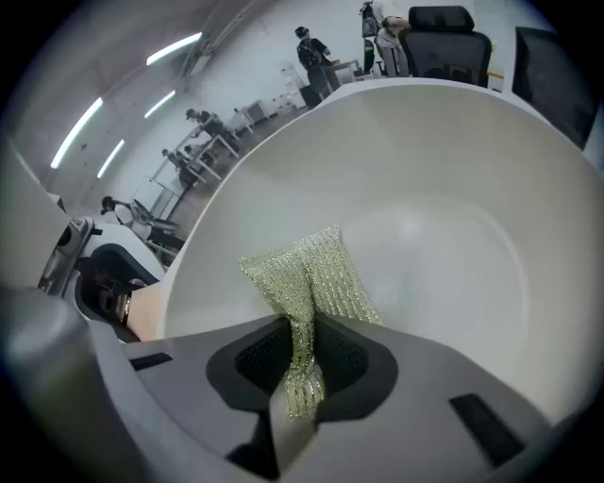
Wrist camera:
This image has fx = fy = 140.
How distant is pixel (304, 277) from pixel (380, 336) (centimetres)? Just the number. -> 6.9
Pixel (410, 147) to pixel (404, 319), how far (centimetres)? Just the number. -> 15.8
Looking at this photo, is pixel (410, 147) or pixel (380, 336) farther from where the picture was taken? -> pixel (410, 147)
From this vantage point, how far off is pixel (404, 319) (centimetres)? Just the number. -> 8.3
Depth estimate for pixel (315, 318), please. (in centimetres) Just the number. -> 9.7
